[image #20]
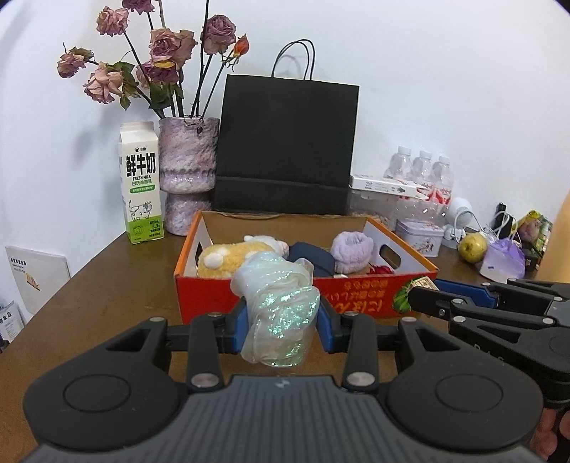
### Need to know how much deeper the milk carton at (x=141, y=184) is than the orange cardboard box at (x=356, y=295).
About 0.142 meters.

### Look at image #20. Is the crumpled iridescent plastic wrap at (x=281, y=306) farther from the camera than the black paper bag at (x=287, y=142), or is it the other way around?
The black paper bag.

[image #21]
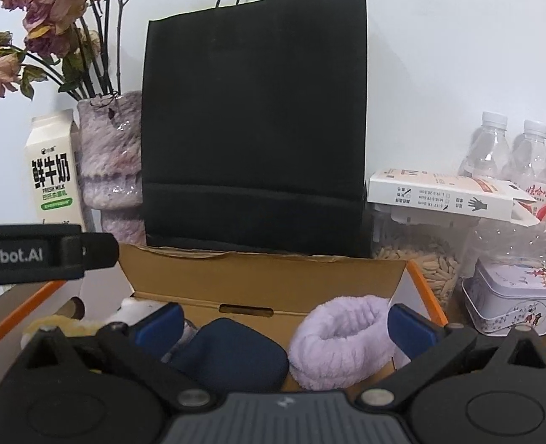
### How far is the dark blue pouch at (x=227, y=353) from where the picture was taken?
About 0.202 meters.

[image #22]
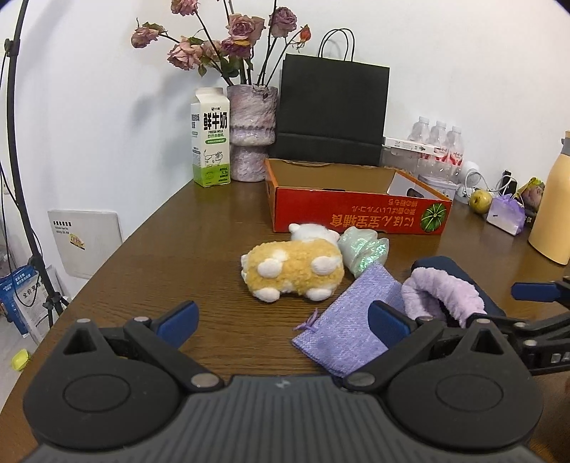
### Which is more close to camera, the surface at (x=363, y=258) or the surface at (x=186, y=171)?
The surface at (x=363, y=258).

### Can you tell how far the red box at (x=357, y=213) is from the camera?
About 0.404 meters.

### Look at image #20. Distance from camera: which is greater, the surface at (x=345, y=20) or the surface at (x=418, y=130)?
The surface at (x=418, y=130).

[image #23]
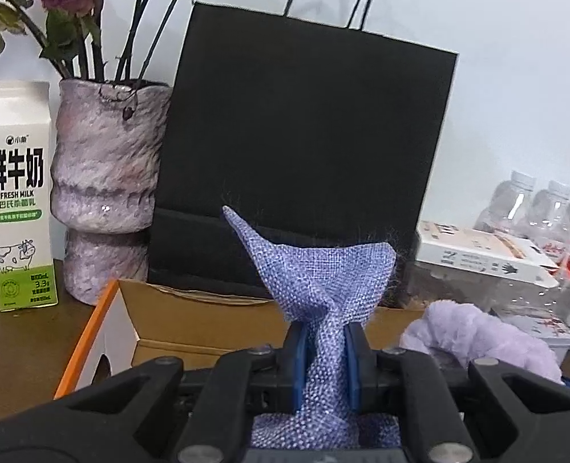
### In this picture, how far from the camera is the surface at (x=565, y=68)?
About 0.438 meters.

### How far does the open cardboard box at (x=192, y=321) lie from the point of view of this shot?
About 0.390 meters.

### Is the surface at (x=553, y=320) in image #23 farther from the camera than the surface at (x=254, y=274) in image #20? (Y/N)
Y.

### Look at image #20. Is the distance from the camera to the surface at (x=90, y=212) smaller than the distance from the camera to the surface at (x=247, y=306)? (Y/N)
N.

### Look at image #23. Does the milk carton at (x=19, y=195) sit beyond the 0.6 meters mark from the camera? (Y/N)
N.

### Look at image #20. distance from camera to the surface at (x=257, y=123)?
About 0.454 meters.

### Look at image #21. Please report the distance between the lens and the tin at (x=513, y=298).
About 0.234 meters.

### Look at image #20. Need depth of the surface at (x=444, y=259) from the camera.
About 0.523 meters.

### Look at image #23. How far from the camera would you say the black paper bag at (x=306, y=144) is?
About 0.379 meters.

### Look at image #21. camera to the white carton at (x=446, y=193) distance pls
About 0.228 meters.

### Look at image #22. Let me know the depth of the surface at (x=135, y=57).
About 0.578 meters.

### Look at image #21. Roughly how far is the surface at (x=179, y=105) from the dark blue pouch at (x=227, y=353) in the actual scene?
About 0.250 meters.

